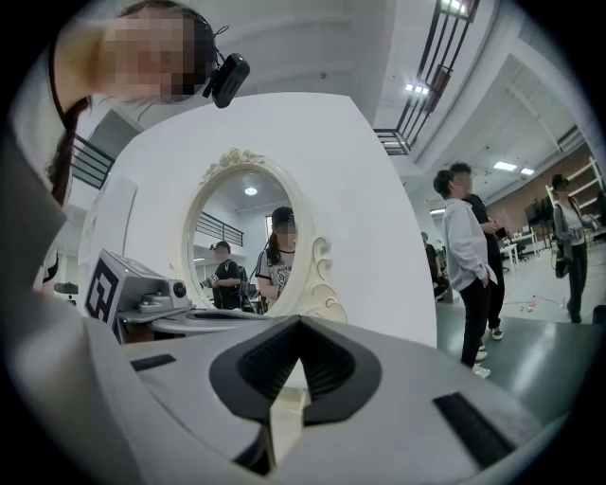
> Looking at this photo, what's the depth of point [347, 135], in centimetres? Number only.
49.6
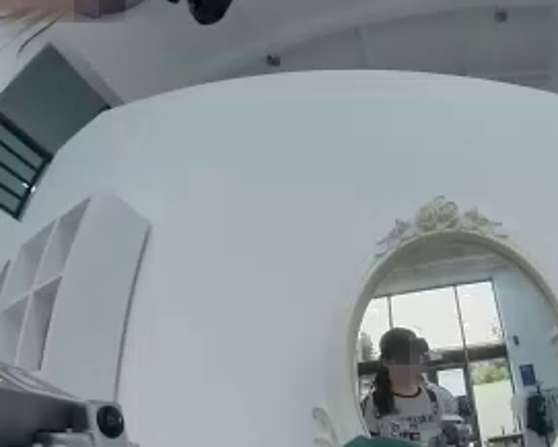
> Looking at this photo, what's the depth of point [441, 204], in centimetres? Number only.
62.1
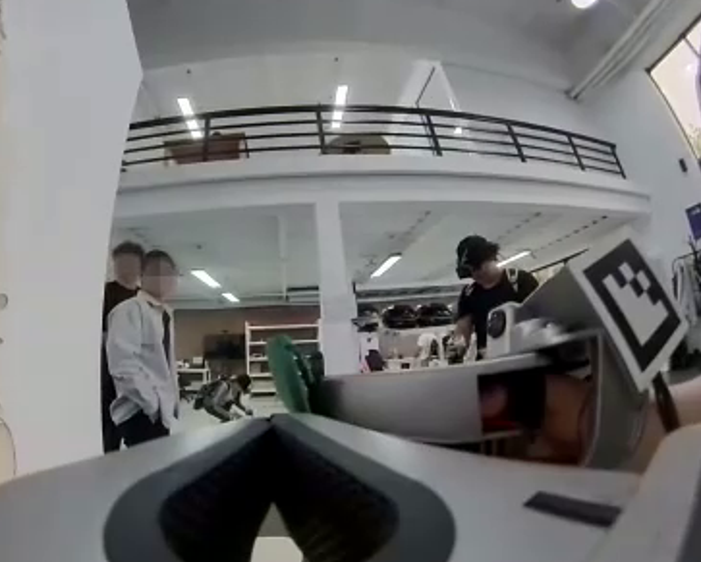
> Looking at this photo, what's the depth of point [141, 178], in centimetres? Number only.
207.2
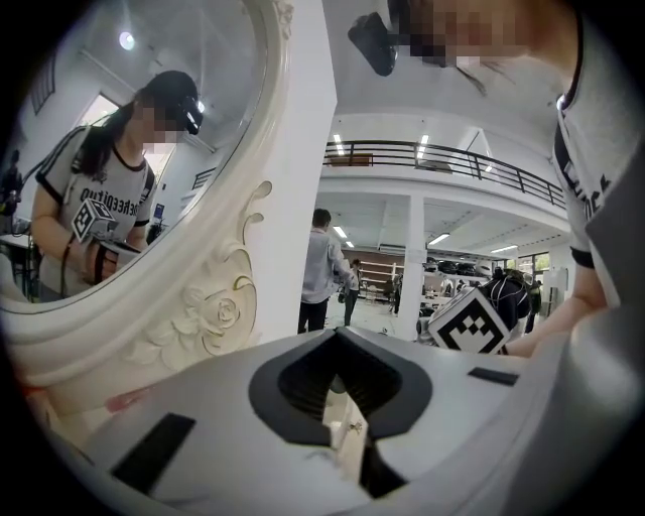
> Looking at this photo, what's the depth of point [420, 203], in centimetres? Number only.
195.1
